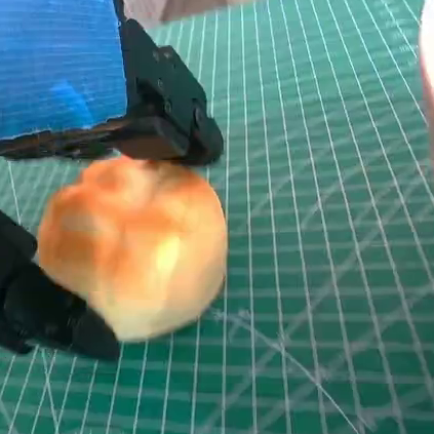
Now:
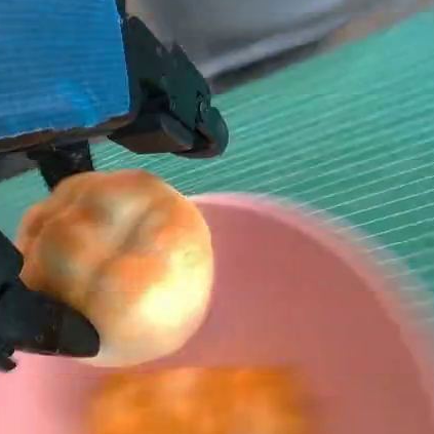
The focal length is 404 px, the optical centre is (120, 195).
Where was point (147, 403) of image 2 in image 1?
out of view
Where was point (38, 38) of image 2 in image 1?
moved
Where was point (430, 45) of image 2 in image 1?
out of view
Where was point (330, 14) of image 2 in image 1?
out of view
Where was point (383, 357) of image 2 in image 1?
out of view
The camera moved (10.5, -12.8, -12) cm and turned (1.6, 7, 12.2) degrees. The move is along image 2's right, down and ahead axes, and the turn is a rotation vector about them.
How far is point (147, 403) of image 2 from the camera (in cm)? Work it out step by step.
Match in image 1: out of view, so can't triangulate
Estimated depth ≈ 20.1 cm
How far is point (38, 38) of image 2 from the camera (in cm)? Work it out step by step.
Match in image 1: it moved, so can't triangulate
Estimated depth ≈ 6.7 cm
